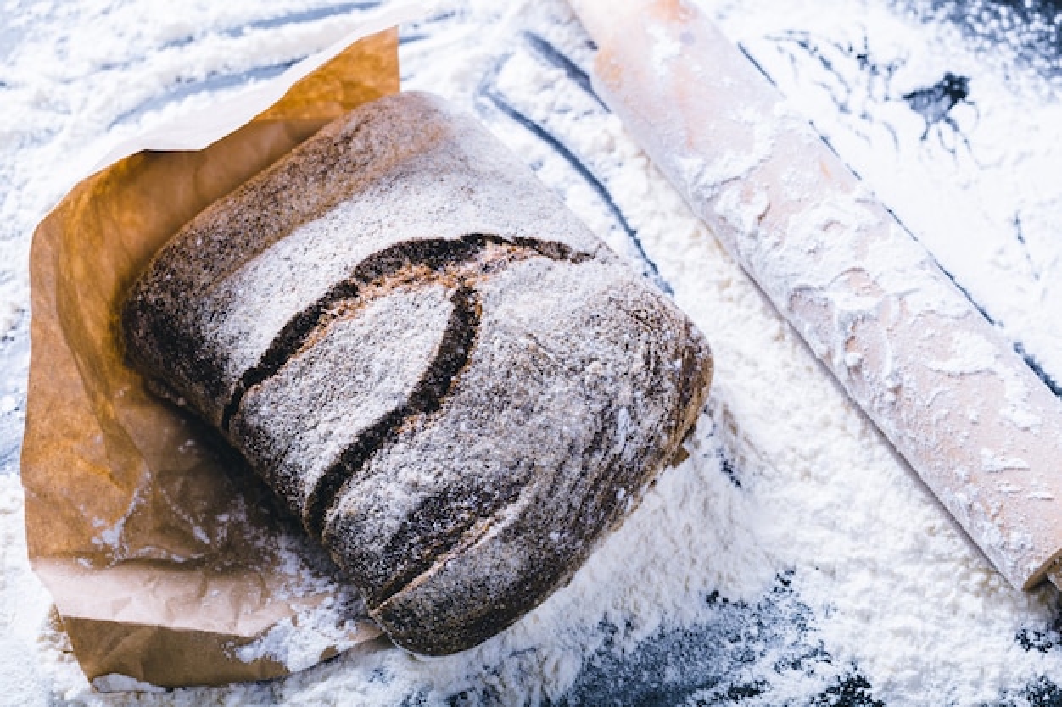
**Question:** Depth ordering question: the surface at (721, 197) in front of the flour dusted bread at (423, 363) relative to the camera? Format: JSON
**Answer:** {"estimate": false}

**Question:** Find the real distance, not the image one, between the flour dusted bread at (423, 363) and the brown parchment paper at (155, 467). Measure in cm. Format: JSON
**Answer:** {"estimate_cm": 14.4}

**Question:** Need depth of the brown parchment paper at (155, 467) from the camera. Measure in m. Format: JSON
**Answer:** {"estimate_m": 0.744}

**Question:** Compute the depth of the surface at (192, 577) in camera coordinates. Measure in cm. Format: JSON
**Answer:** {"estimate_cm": 73.1}

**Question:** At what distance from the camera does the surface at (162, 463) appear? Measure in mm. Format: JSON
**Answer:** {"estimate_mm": 747}

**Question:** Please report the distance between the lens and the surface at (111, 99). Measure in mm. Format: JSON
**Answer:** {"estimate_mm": 844}

